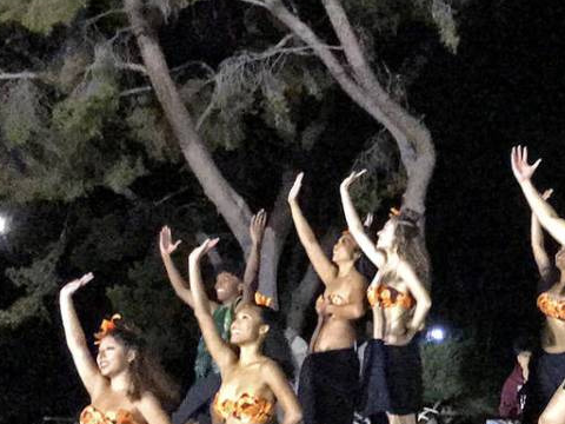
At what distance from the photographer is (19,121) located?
25480mm

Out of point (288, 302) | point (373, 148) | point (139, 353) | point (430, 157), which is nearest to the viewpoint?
point (139, 353)

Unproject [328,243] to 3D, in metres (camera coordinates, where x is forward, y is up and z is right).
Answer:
(34.18, -0.63, 0.93)

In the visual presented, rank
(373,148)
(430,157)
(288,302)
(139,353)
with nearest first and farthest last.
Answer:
1. (139,353)
2. (430,157)
3. (373,148)
4. (288,302)

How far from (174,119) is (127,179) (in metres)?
3.50

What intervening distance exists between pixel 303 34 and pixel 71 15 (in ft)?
10.5

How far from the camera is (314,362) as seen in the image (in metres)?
12.3

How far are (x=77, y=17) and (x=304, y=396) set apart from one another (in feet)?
46.4

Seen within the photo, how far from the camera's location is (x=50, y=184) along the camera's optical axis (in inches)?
1058

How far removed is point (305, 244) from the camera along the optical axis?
12.4 metres

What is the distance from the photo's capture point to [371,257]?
11714 millimetres

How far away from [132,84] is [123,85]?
0.43 m

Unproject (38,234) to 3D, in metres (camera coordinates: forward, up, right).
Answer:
(41.27, -0.56, -5.86)

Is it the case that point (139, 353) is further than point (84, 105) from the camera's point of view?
No

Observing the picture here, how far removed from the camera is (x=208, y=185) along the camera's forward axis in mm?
24667

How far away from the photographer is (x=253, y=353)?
10349 mm

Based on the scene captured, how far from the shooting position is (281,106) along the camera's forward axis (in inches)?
985

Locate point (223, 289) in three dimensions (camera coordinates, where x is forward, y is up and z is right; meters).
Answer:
(12.98, -0.59, -0.45)

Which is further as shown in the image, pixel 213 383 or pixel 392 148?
pixel 392 148

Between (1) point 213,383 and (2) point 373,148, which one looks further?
(2) point 373,148

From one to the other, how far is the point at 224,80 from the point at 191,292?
13.9 m

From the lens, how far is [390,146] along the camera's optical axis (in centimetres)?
2912

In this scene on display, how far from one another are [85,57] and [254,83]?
2.50 meters
